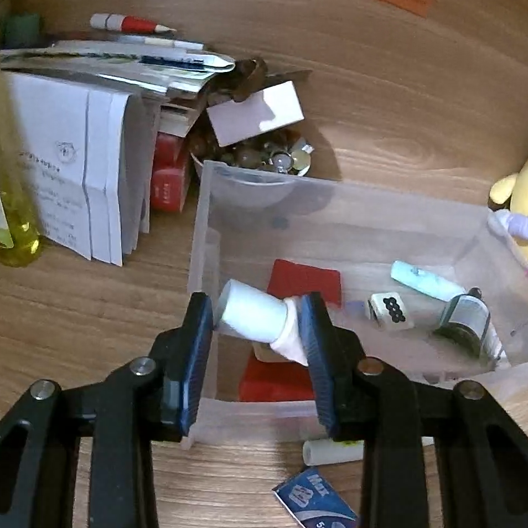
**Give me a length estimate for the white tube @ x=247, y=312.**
The maximum extent of the white tube @ x=247, y=312 is roughly 2.5 centimeters.

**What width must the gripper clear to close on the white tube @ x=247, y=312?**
The white tube @ x=247, y=312 is approximately 1.8 centimeters in width.

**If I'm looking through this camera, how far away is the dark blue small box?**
The distance from the camera to the dark blue small box is 13.2 centimeters.

